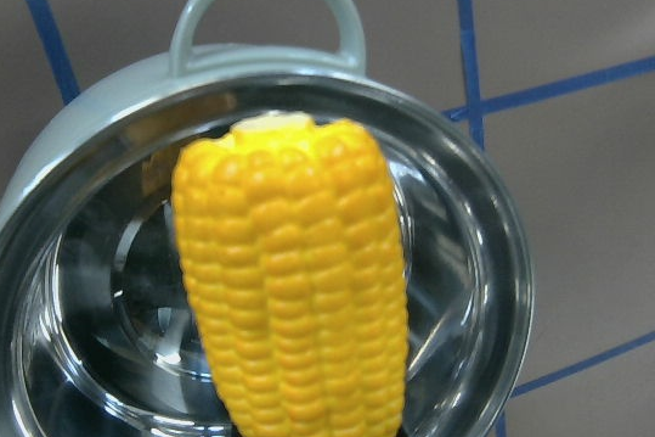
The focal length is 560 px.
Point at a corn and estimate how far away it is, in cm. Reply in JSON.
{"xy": [286, 219], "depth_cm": 10.6}
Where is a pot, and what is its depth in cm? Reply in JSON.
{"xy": [89, 368], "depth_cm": 29.0}
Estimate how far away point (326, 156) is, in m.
0.109
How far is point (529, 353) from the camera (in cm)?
45.1
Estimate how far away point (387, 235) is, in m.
0.115
